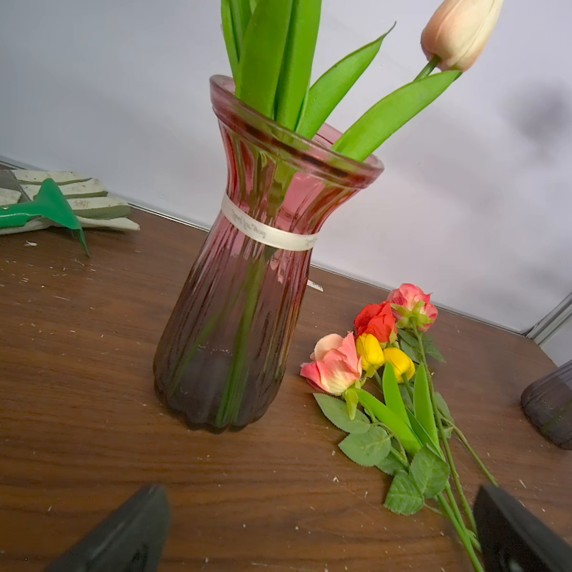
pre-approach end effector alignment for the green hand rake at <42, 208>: 26.0 cm left, 3.2 cm up.
